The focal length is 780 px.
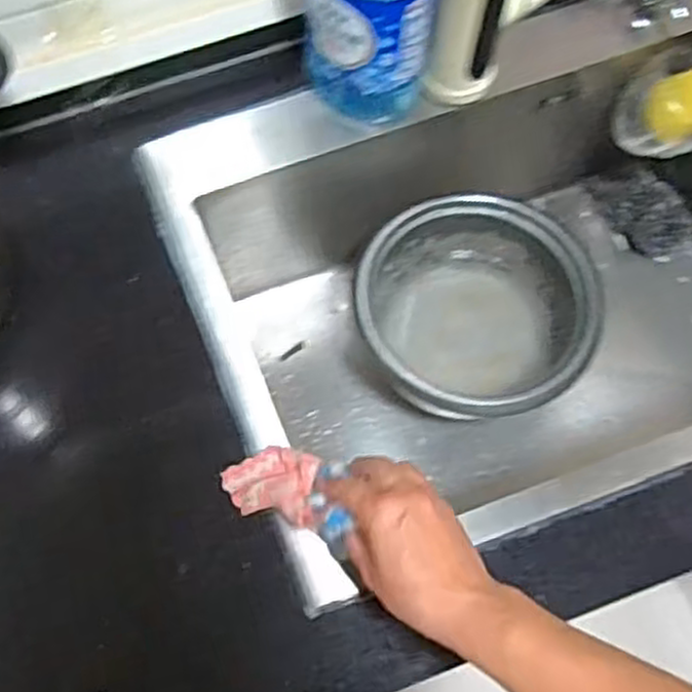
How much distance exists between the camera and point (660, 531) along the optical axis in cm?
59.0

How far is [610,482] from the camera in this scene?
23.09 inches

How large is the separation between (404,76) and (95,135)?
11.58 inches

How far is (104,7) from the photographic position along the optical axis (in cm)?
67.8

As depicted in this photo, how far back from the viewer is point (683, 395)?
0.887 meters

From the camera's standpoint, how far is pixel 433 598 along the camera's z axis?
45.1 centimetres

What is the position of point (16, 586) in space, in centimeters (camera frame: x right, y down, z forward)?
(-27.7, 20.2, 62.2)

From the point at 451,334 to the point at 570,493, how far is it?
0.265 metres

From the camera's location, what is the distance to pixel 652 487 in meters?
0.585

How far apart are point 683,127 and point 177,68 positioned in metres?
0.473

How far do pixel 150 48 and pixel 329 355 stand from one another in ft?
1.145

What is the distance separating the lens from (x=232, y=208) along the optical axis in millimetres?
793

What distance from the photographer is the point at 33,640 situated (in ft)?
2.040

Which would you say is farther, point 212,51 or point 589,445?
point 589,445

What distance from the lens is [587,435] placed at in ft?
2.731

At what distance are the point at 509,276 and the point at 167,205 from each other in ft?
1.224

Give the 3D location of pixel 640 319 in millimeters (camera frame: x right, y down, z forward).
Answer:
(324, -28, 912)

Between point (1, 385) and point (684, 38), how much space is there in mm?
719

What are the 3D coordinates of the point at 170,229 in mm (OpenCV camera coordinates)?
(-156, -102, 672)
